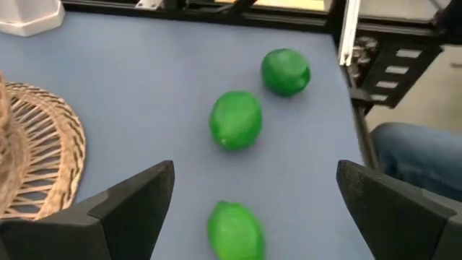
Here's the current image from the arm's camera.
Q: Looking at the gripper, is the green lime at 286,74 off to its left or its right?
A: right
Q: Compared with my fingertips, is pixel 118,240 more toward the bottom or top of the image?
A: bottom
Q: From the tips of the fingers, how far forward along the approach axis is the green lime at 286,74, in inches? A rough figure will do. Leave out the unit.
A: 10
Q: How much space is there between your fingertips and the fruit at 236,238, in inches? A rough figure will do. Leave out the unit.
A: 5
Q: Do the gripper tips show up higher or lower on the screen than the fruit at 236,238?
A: higher
